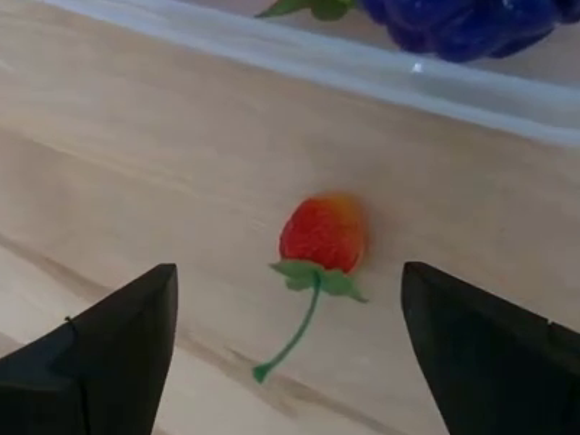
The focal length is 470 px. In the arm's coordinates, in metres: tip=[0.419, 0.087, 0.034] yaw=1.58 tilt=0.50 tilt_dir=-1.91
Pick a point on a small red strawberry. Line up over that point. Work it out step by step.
Small red strawberry: pixel (324, 233)
Spot straight below the gripper: (314, 259)
Error right in the picture ≈ 0.001 m
Error up in the picture ≈ 0.006 m
Picture right, in the arm's axes = (cos(yaw), sin(yaw)) = (cos(1.58), sin(1.58)) = (-0.009, 1.000)
Picture up, in the arm's axes = (-sin(yaw), cos(yaw)) = (-1.000, -0.009)
Move = error right × picture right + error up × picture up = 0.001 × (-0.009, 1.000) + 0.006 × (-1.000, -0.009) = (-0.006, 0.001) m
New position = tip + move = (0.419, 0.087) + (-0.006, 0.001) = (0.413, 0.088) m
Length of the move = √((-0.006)² + 0.001²) = 0.006 m
Already lined up (within 0.02 m)? 0.006 < 0.02, so yes
